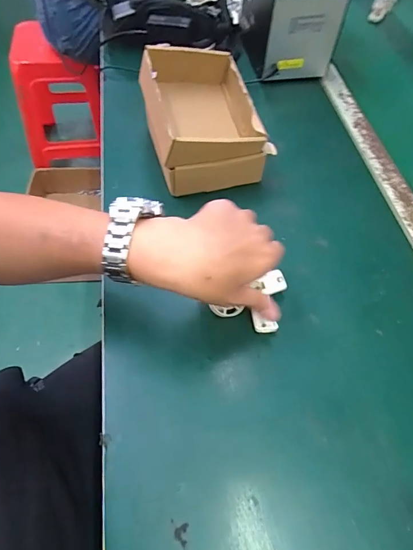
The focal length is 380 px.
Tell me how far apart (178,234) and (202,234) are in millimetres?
20

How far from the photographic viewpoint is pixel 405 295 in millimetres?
459

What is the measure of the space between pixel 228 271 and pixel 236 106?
311 millimetres

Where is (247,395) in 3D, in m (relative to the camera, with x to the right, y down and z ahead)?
(0.043, 0.124, 0.402)

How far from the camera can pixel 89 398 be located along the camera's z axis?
20.56 inches

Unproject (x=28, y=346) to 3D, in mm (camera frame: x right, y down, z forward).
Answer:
(-521, 207, 1126)

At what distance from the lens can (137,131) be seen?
2.248 feet

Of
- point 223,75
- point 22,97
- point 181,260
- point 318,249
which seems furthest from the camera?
point 22,97

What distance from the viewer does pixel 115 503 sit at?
343mm

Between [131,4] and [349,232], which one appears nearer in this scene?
[349,232]

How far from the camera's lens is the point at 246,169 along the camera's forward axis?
20.55 inches

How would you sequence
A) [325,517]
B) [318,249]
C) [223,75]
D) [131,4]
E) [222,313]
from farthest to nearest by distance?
[131,4], [223,75], [318,249], [222,313], [325,517]

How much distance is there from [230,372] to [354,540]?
6.89 inches

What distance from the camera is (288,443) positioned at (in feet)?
1.238

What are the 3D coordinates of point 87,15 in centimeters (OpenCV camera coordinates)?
(-31.7, -69.0, 98.9)

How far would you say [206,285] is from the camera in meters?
0.322

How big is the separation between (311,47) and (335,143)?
189 mm

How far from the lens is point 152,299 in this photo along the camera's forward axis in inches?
16.97

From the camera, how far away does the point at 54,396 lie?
20.88 inches

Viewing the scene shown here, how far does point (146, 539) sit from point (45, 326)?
2.970ft

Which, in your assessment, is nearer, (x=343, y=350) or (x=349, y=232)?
(x=343, y=350)

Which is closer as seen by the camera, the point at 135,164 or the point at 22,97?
the point at 135,164

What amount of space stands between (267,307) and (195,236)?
4.78 inches
